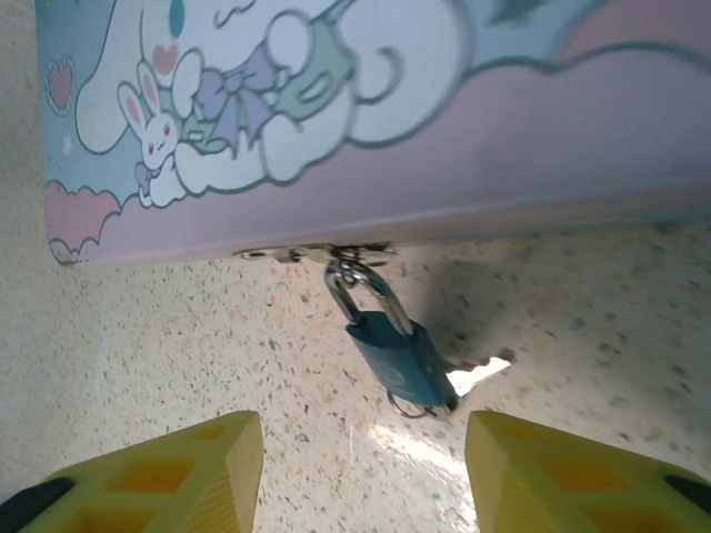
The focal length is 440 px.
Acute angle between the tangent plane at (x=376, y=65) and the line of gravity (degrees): 90
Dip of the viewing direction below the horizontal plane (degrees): 53
